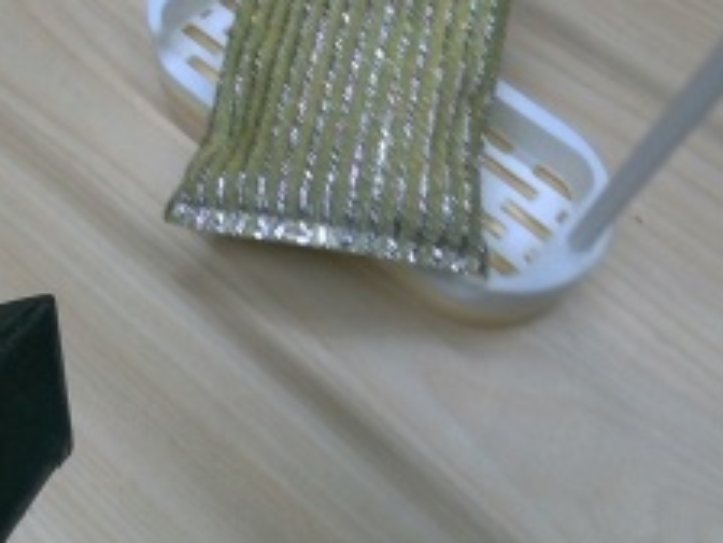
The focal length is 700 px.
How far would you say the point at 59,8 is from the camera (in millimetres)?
253

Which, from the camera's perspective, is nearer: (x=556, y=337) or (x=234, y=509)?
(x=234, y=509)

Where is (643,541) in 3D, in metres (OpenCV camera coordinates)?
(0.078, 0.075, 0.196)

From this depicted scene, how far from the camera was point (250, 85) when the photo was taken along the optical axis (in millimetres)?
204

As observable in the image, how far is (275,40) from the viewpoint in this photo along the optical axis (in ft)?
0.684

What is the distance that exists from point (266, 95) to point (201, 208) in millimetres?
41

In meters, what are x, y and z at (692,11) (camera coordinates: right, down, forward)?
(0.128, -0.101, 0.275)

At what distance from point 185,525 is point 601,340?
0.134 meters

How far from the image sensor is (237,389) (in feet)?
0.668

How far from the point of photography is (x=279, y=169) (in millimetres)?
193

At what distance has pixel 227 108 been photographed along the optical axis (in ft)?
0.662

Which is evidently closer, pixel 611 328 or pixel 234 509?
pixel 234 509

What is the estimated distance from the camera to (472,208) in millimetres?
198

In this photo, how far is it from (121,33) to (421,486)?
0.613ft

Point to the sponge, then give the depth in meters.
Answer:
[359,75], 0.206 meters

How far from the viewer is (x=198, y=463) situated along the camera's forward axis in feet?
0.638

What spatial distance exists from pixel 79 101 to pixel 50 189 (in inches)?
1.37

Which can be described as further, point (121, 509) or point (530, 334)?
point (530, 334)
